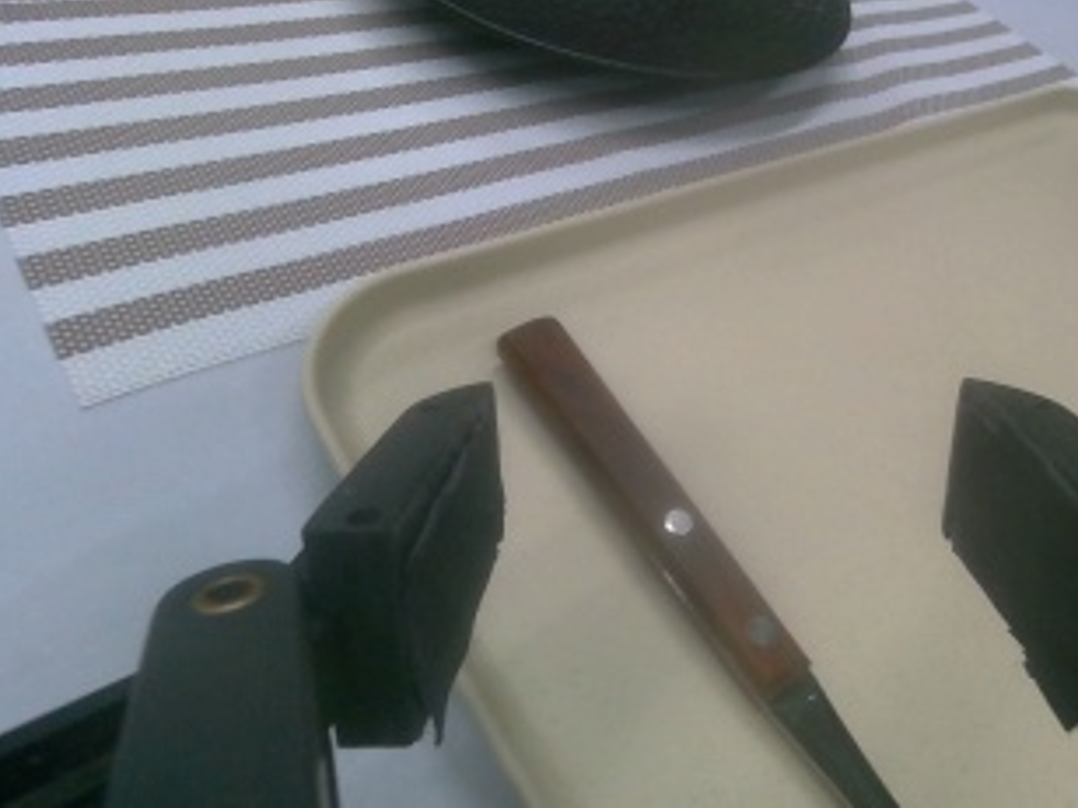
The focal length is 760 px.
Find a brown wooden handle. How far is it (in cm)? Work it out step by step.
Location: (656, 501)
Edges: (521, 326), (787, 687)
Span in the image = sqrt((787 - 521)^2 + (687 - 326)^2) = 448 px
True span ≈ 9.7 cm
Depth = focal length * true span / span in the image = 760 * 9.7 / 448 = 16.5 cm
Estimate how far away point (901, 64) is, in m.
0.350
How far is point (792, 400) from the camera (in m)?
0.197
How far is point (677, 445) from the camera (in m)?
0.179
